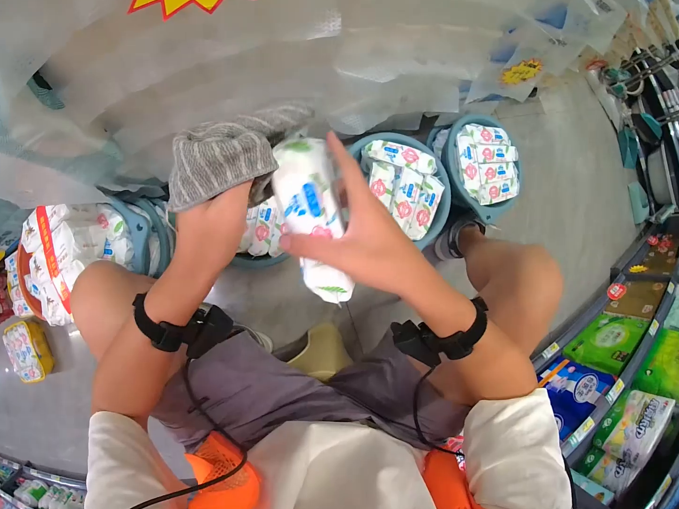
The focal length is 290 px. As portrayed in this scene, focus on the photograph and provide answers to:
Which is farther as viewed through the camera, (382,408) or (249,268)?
(249,268)

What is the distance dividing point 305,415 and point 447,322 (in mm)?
243

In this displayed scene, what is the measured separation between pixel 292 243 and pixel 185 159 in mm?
128

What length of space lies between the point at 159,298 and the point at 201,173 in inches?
4.98

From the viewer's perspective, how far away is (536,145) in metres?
0.895

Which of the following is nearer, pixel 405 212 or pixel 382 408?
pixel 382 408

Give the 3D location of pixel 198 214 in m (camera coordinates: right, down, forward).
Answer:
(-0.108, -0.030, 0.201)

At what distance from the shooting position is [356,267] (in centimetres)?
25.7

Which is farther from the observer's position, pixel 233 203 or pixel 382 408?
pixel 382 408

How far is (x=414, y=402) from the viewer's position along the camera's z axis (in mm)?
402

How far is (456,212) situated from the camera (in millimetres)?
771

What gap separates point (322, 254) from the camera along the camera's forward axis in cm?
25.9

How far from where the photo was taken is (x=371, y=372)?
1.540 feet

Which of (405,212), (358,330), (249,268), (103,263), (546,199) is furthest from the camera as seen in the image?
(546,199)

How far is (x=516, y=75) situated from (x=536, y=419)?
25.35 inches

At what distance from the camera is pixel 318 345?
664 millimetres

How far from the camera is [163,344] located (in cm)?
23.4

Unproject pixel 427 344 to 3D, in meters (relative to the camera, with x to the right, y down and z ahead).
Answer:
(0.100, 0.101, 0.305)

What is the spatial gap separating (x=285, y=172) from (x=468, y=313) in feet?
0.743

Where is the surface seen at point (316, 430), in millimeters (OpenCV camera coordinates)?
(-24, 216, 307)

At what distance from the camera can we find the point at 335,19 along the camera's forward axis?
0.758 ft

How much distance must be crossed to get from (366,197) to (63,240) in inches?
18.69

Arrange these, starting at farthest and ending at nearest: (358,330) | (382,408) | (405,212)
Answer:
(358,330), (405,212), (382,408)
